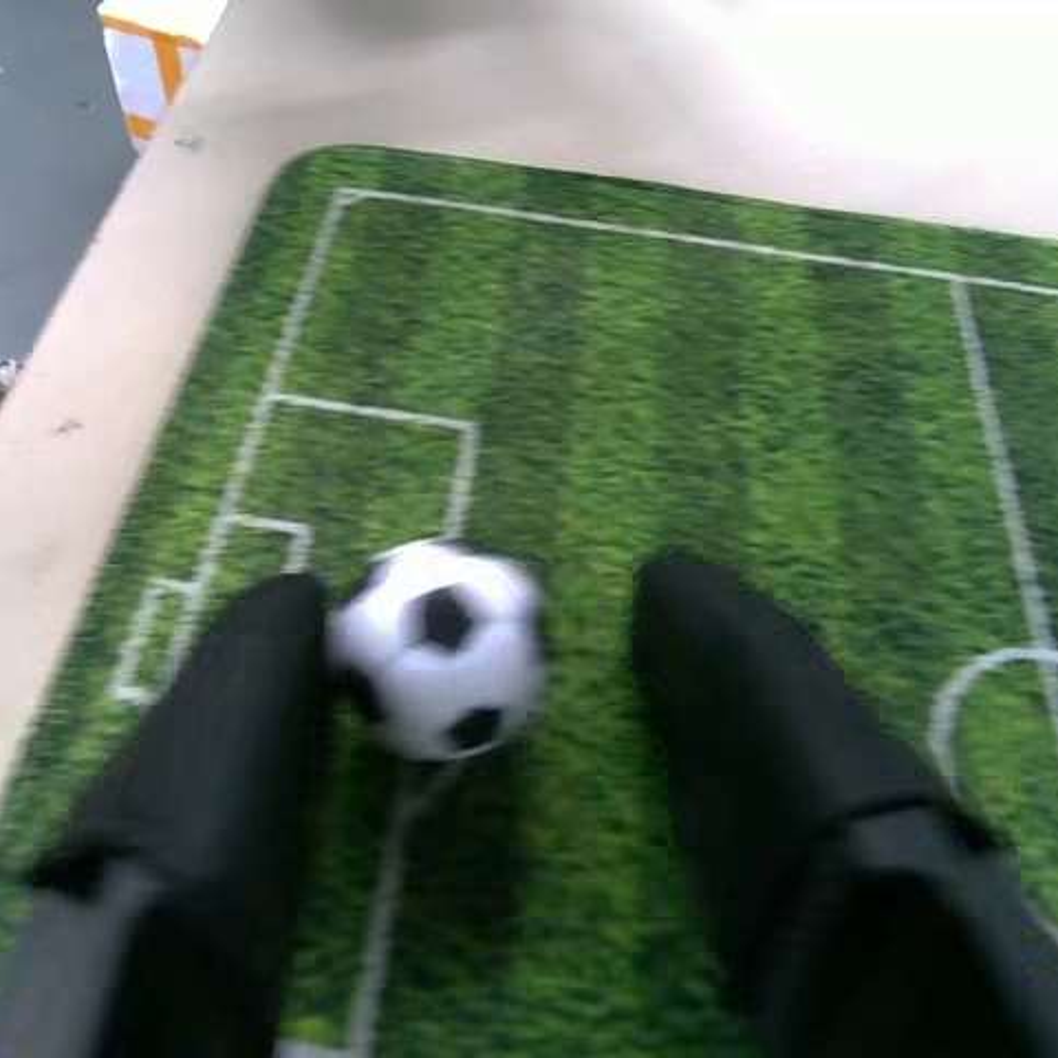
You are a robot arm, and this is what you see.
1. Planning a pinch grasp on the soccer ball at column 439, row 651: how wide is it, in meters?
My estimate is 0.021 meters.
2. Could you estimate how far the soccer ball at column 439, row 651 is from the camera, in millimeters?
Roughly 84 millimeters from the viewpoint.
